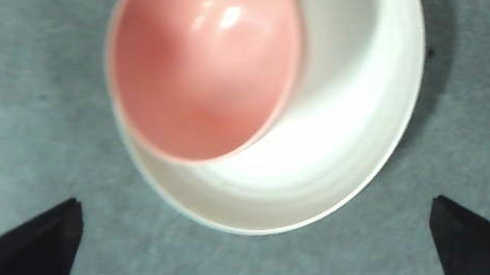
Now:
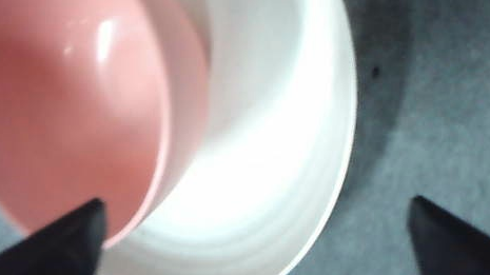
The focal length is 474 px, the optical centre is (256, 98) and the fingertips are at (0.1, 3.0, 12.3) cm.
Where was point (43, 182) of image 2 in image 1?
[165, 124]
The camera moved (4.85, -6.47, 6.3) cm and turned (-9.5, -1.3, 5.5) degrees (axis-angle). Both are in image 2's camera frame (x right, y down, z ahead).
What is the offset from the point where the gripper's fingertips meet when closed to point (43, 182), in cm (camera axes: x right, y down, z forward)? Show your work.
In image 1: (165, 124)
Lens distortion: small
Without the rotation = (165, 124) rotated by (9.5, 1.3, -5.5) degrees = (175, 53)
Parallax in x = 175 - 43 = 132 px
Pixels from centre = 175 - 256 = -81 px
Depth = (focal length · move right - pixels from centre · move ahead) / parallax = (474 · 4.85 - (-81) · 6.3) / 132 = (2298.9 - (-510.3)) / 132 = 2809.2 / 132 = 21.3 cm
Right of the camera = (x - centre x) · depth / focal length = (43 - 256) · 21.3 / 474 = -9.6 cm
Down from the camera = (y - centre y) · depth / focal length = (182 - 98) · 21.3 / 474 = 3.8 cm
From the fingertips = (right, down, depth) - fingertips = (-9.6, 3.8, 21.3) - (0.1, 3.0, 12.3) = (-9.7, 0.8, 9.0) cm
Would the fingertips close on that exact spot? no
